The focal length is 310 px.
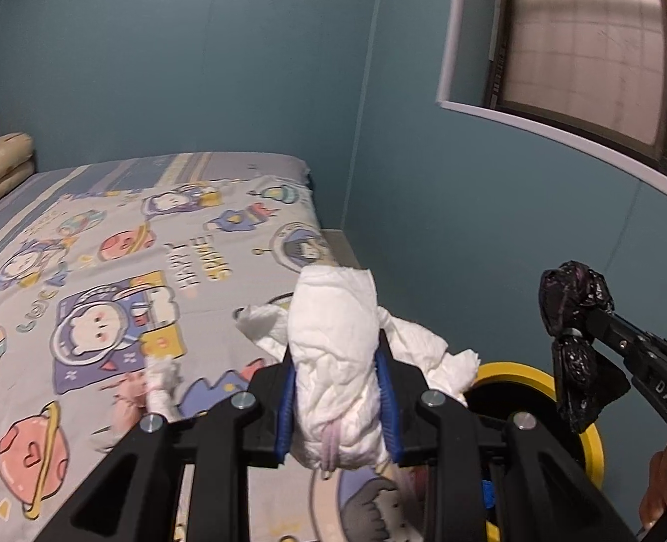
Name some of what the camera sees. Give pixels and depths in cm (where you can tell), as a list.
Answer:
- yellow-rimmed bin (584, 441)
- bed (86, 237): 63.7 cm
- black bag (573, 297): 15.1 cm
- crumpled white tissue wad (335, 352): 9.7 cm

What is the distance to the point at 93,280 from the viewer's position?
0.51m

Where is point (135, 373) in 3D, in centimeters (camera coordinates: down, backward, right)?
(14.5, -34.6, -27.9)

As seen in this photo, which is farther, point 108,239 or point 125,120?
point 125,120

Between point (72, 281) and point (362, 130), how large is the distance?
1.46 metres

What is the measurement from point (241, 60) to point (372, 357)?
5.418ft

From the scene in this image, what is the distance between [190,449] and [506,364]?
431 mm

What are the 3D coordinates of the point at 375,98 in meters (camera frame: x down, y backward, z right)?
(-0.835, -1.302, 0.203)

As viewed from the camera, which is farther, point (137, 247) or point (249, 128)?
point (249, 128)

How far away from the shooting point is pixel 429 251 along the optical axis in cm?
91.4

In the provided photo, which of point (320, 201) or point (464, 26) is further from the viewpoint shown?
point (320, 201)

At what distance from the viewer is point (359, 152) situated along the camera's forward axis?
61.93 inches

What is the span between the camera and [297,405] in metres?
0.09

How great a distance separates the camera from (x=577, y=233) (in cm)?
40.2

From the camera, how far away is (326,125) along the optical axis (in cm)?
152.7

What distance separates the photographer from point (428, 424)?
69 millimetres

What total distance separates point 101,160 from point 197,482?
1.95 metres

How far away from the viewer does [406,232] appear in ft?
3.50
